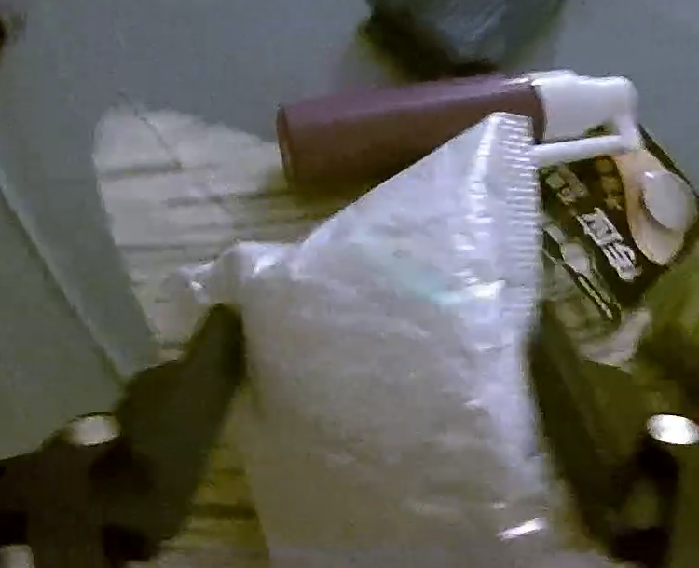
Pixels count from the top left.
At which pixel can you see a white plastic packet, and how far away, in meters?
Answer: <400, 443>, 0.099 meters
Distance, the purple spray bottle at pixel <409, 127> to point <426, 206>?
Answer: 0.042 meters
Give me the depth of point <140, 305>.
Answer: 0.143 meters
Is there a black carton in this image? Yes or no?
Answer: Yes
